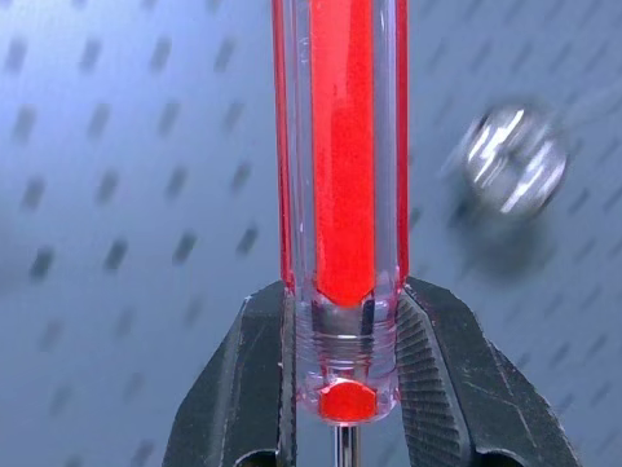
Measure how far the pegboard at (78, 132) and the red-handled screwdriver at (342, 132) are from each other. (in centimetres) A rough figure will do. 14 cm
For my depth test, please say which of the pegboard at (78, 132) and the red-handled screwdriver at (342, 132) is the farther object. the pegboard
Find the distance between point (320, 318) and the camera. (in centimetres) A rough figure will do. 9 cm
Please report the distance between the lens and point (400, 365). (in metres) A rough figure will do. 0.09 m
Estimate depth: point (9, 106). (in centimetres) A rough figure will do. 18 cm
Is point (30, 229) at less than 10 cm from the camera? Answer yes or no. no
